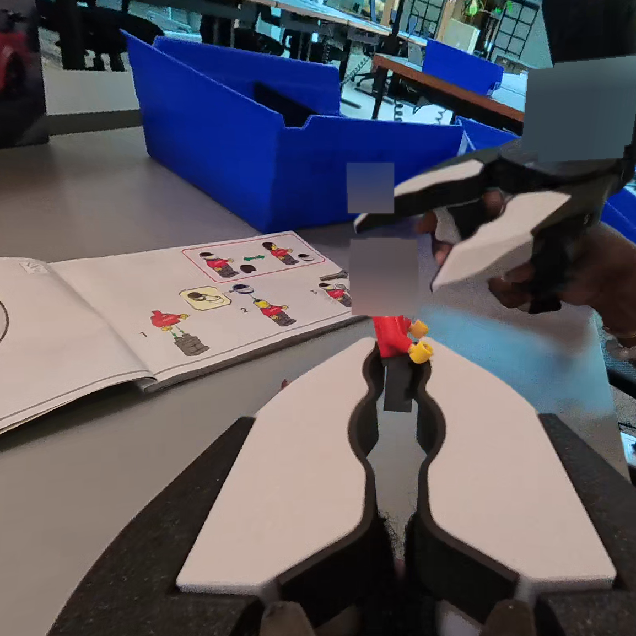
point (x=101, y=318) distance to camera (centimeters):
27.1
camera range to point (x=30, y=102) (centimeters):
45.6
point (x=27, y=350) ↔ point (x=95, y=206) distance (centimeters):
18.6
point (x=27, y=350) depth (centimeters):
24.2
point (x=451, y=413) to point (x=440, y=459) straight line (centimeters):
1.4
point (x=451, y=413) depth estimate (centimeters):
9.0
farther item, point (x=95, y=206) vs point (x=440, y=459):
point (x=95, y=206)
